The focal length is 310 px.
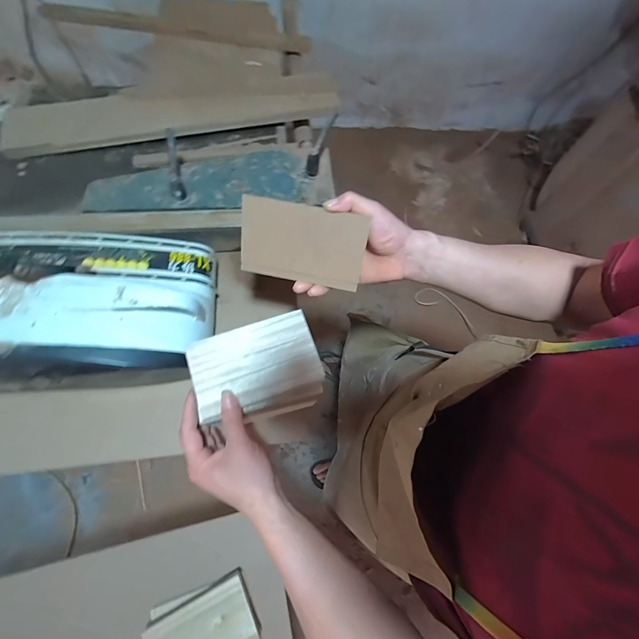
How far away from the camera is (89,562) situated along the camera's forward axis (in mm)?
573

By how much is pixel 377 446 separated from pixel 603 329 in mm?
288

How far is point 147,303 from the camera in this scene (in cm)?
44.9

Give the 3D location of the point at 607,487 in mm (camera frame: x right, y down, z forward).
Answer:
(151, 88, 163)

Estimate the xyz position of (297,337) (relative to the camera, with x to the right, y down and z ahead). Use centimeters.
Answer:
(-2.9, 2.4, 41.7)

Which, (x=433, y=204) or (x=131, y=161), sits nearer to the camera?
(x=131, y=161)

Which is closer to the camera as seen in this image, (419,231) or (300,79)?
(419,231)

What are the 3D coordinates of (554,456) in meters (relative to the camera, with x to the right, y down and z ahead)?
(0.151, 0.088, 0.199)

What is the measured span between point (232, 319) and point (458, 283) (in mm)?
427

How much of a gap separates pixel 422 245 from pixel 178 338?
37.9 cm

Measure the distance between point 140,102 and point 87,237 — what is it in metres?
0.495

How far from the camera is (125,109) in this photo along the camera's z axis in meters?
0.789

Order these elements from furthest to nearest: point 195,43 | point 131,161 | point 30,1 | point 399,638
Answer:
point 30,1 → point 195,43 → point 131,161 → point 399,638

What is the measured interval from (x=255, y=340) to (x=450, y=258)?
0.273 m

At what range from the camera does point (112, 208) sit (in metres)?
0.633

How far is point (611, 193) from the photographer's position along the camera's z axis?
1.582 metres

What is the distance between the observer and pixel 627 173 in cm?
153.9

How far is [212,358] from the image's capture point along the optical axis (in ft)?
1.300

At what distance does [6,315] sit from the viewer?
1.329 feet

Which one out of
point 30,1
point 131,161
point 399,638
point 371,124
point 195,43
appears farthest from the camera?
point 371,124

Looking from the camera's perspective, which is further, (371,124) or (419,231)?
(371,124)

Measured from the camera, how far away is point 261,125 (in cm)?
83.9

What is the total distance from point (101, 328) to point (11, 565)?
1.463 m
